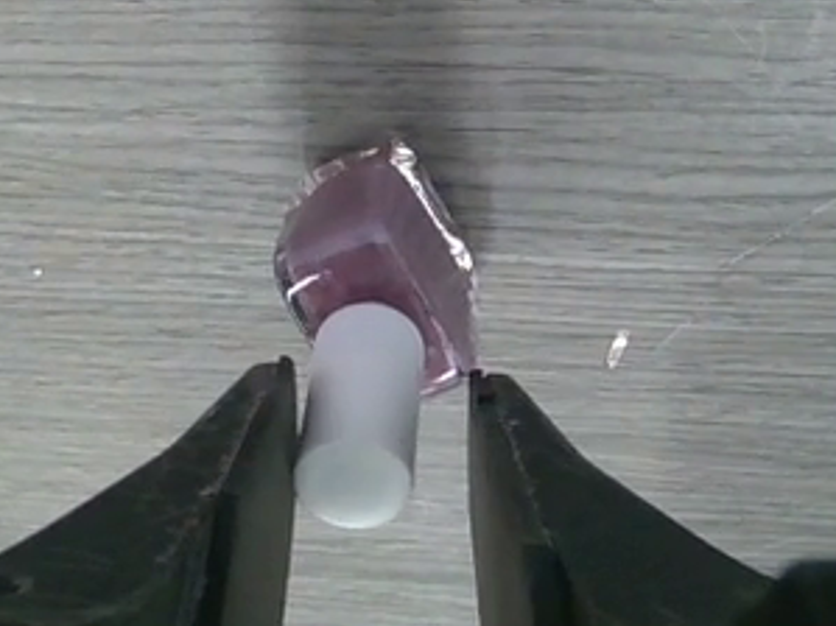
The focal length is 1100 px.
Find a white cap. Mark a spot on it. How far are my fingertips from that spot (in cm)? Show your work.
Where the fingertips would meet: at (380, 396), depth ~ 14.9 cm
White cap: at (356, 462), depth ~ 13.4 cm
Forward = object depth - fingertip depth = 13.4 - 14.9 = -1.5 cm
Right of the fingertips ~ -0.3 cm
Down from the fingertips ~ 0.6 cm
Distance = sqrt(forward**2 + right**2 + down**2) = sqrt((-1.5)**2 + (-0.3)**2 + 0.6**2) = 1.6 cm
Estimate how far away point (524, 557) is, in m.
0.083
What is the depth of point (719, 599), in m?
0.072
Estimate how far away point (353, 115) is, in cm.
18.5
